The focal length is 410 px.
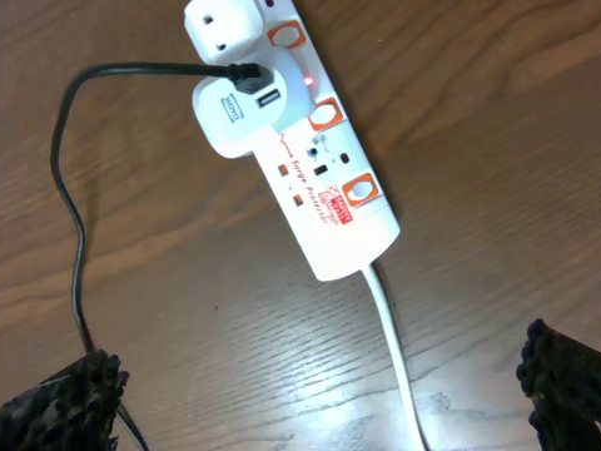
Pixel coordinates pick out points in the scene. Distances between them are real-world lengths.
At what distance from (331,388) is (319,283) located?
86mm

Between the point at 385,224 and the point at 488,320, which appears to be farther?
the point at 488,320

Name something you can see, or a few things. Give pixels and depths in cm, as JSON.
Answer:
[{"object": "white adapter", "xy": [228, 114], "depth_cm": 23.5}, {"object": "socket", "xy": [313, 171], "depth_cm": 26.6}]

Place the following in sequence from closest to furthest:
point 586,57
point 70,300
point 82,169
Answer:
point 586,57
point 82,169
point 70,300

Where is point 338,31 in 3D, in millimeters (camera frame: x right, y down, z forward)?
(26, -132, 275)

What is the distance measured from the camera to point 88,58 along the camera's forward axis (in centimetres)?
30.4

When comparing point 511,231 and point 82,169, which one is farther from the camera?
point 82,169

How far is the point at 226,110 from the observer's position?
235mm

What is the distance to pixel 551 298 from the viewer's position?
28.3 centimetres

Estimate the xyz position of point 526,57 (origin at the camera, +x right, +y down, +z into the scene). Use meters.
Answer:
(0.148, -0.110, 0.261)

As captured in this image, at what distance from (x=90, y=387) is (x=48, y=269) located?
30.1 centimetres

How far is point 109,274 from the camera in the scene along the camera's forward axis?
33.1 centimetres

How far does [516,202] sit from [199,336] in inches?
10.14

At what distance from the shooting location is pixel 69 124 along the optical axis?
0.32 metres

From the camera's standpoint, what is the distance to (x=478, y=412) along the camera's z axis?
0.997 feet

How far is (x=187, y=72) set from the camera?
180 millimetres

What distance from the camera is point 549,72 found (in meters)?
0.26

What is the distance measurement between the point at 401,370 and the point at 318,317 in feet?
0.24
